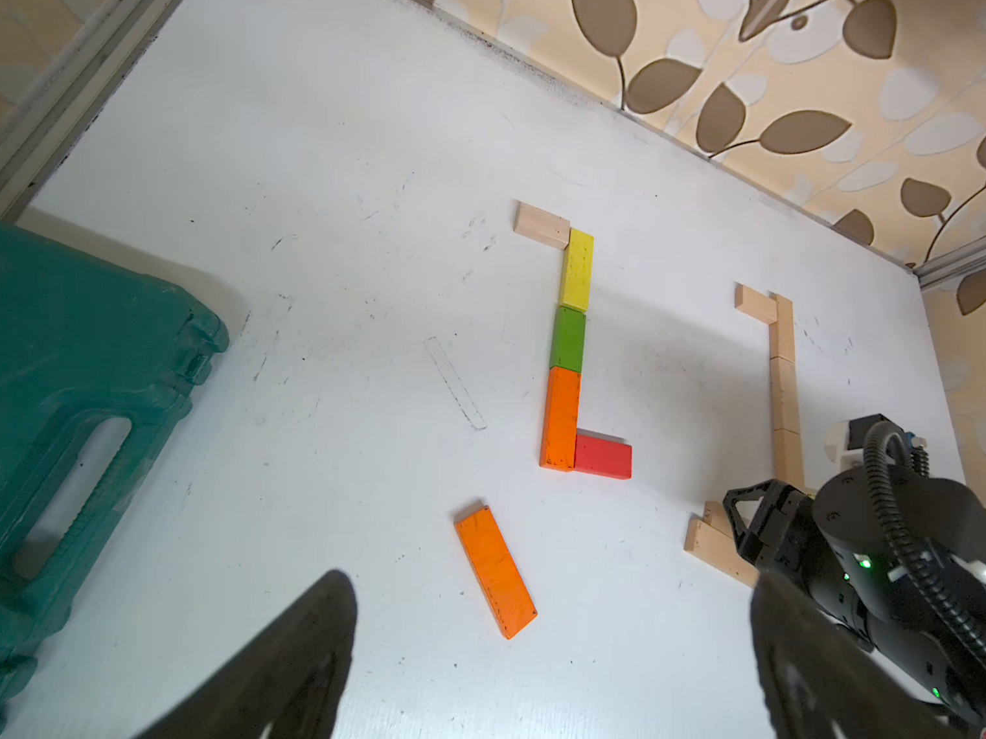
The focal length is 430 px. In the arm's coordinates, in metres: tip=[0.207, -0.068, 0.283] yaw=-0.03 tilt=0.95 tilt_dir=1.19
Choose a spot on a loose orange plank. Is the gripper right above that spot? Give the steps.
Loose orange plank: pixel (495, 570)
Spot straight below the gripper: (394, 560)
Error right in the image ~ 0.076 m
Error up in the image ~ -0.008 m
Image right, in the arm's axes = (cos(yaw), sin(yaw)) = (cos(-0.03), sin(-0.03)) = (1.000, -0.030)
Image up, in the arm's axes = (-sin(yaw), cos(yaw)) = (0.030, 1.000)
Move = error right * image right + error up * image up = 0.076 * (1.000, -0.030) + (-0.008) * (0.030, 1.000) = (0.076, -0.010) m
Goal = tip + move = (0.207, -0.068) + (0.076, -0.010) = (0.283, -0.078) m
Distance to move = sqrt(0.076**2 + (-0.010)**2) = 0.077 m
Lined up (within 0.02 m)? 0.077 >= 0.02, so no
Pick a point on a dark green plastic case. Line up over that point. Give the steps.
Dark green plastic case: pixel (56, 399)
Spot straight below the gripper: (394, 560)
Error right in the image ~ -0.191 m
Error up in the image ~ 0.078 m
Image right, in the arm's axes = (cos(yaw), sin(yaw)) = (cos(-0.03), sin(-0.03)) = (1.000, -0.030)
Image up, in the arm's axes = (-sin(yaw), cos(yaw)) = (0.030, 1.000)
Move = error right * image right + error up * image up = -0.191 * (1.000, -0.030) + 0.078 * (0.030, 1.000) = (-0.189, 0.084) m
Goal = tip + move = (0.207, -0.068) + (-0.189, 0.084) = (0.018, 0.016) m
Distance to move = sqrt((-0.189)**2 + 0.084**2) = 0.207 m
Lined up to begin with (within 0.02 m)? 0.207 >= 0.02, so no
